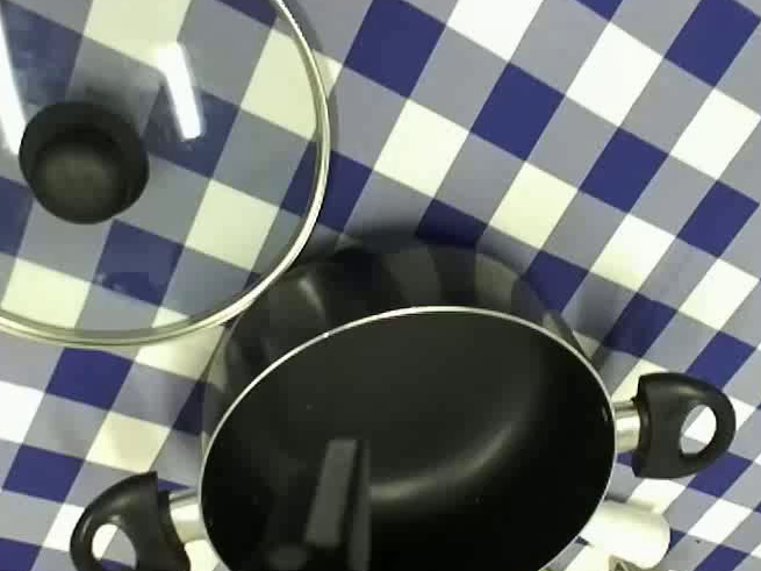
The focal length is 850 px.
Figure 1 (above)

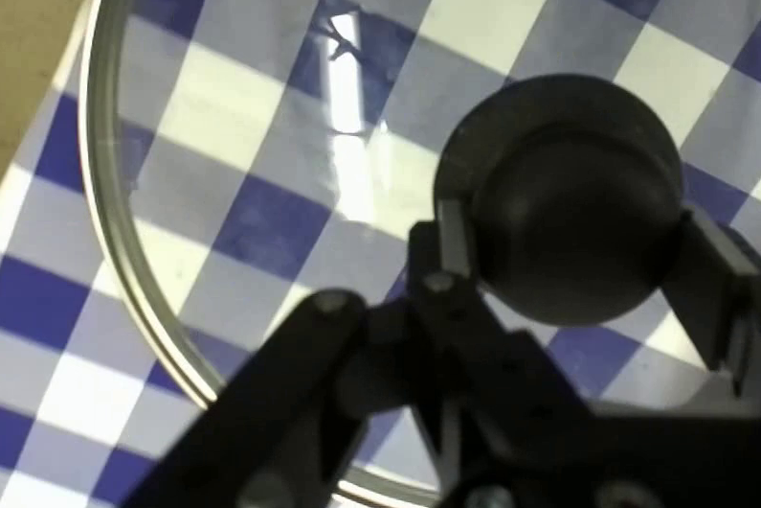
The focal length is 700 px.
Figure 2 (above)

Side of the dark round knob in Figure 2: right.
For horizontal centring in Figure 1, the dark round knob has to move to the right.
